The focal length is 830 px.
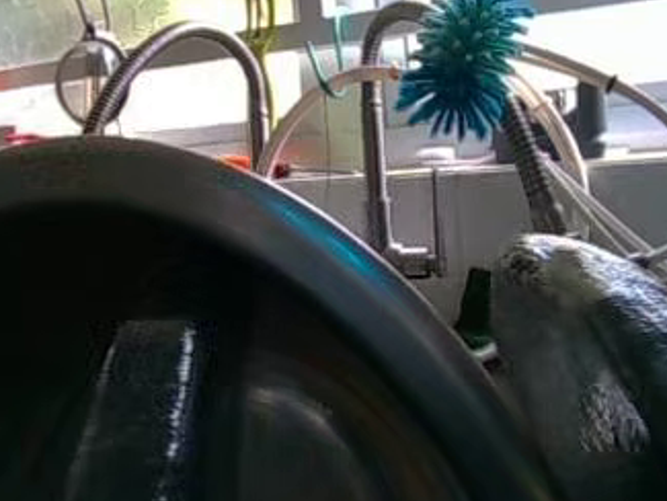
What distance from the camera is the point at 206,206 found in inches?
3.29

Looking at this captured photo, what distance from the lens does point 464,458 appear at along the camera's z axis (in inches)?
2.83

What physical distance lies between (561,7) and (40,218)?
601mm

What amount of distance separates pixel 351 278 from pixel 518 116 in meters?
0.39

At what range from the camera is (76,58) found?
0.78 metres

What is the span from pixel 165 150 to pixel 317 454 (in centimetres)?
5.7

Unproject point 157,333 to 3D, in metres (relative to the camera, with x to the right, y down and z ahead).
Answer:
(-0.016, 0.007, 0.073)

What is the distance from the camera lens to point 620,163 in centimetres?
60.4

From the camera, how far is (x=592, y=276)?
8.1 cm

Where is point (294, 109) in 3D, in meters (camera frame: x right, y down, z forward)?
(-0.032, -0.113, 0.653)

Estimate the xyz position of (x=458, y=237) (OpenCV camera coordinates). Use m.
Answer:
(0.094, -0.011, 0.635)

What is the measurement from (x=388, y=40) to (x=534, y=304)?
562 mm

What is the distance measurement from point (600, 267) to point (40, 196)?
0.206 ft

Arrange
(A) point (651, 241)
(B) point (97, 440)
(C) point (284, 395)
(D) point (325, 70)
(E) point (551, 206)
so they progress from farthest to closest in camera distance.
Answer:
1. (D) point (325, 70)
2. (A) point (651, 241)
3. (E) point (551, 206)
4. (C) point (284, 395)
5. (B) point (97, 440)

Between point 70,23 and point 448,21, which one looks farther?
point 70,23

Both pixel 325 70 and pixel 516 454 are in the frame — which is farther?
pixel 325 70

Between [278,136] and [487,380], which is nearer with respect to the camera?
[487,380]

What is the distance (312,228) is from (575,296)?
26mm

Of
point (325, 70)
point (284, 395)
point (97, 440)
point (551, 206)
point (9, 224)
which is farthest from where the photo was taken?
point (325, 70)

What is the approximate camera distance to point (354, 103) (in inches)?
25.62

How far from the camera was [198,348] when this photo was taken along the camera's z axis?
72mm

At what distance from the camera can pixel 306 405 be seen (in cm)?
12.5

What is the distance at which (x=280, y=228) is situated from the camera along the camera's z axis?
8.0cm
